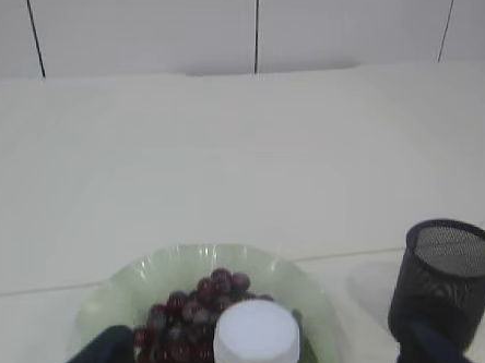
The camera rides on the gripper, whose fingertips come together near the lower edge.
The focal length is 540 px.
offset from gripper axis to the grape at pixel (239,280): 2 cm left; 15 cm down.
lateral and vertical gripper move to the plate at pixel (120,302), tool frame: 13 cm left; 17 cm down.
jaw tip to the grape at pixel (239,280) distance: 35 cm.
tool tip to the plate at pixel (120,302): 38 cm.
